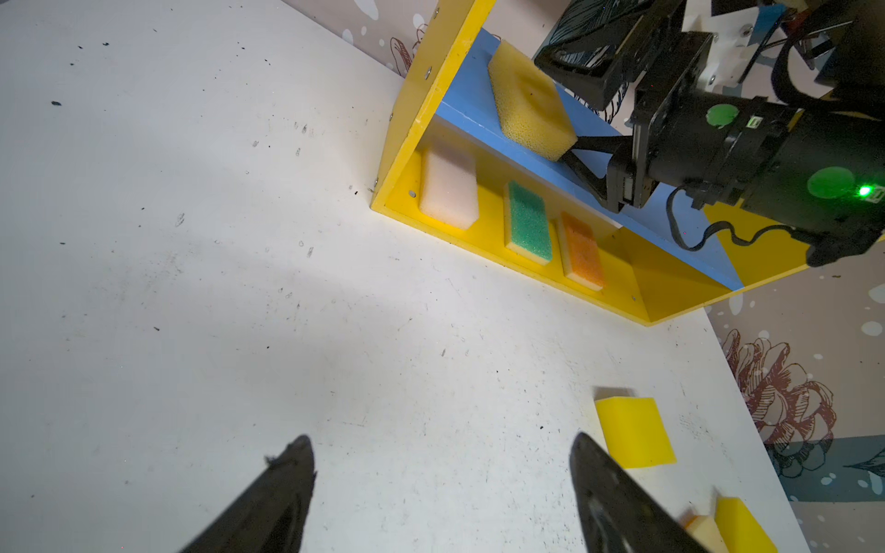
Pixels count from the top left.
Along the approach direction, how far must the gripper still advance to reach the orange-topped sponge at column 582, row 266 in centimeters? A rough figure will do. Leave out the unit.

35

Straight-line distance, gripper fingertips to the yellow sponge at column 637, row 440 in centimeters? A rough figure will do. Leave out the unit.

37

How far ahead of the fingertips, along the approach axis, is the green sponge at column 527, row 229 in centimeters? A rough figure will do. Leave out the unit.

35

Relative to the hand, does the green sponge at column 527, row 229 fall on the left or right?

right

What distance along the pointing axis separates the jaws from the white sponge at column 450, row 191 in centimeters? A rough figure will do. Leave out the unit.

32

